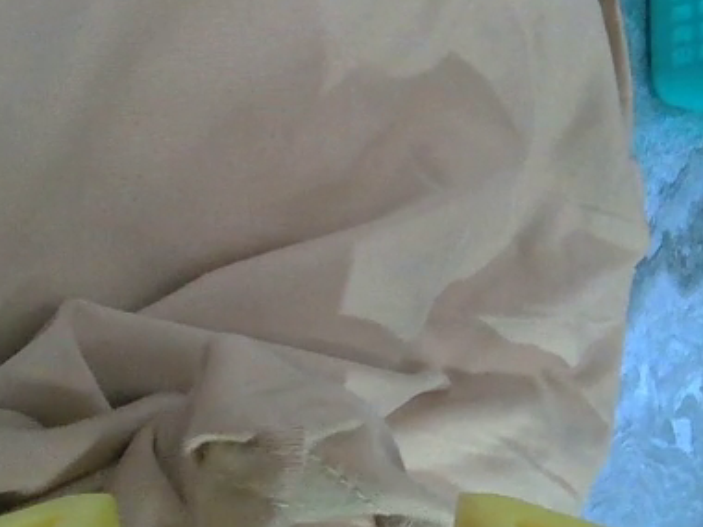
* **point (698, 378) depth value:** 46 cm
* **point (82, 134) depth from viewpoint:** 14 cm
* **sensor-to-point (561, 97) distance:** 26 cm
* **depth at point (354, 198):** 20 cm
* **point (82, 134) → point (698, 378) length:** 42 cm
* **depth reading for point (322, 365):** 18 cm
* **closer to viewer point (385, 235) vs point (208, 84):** Point (208, 84)
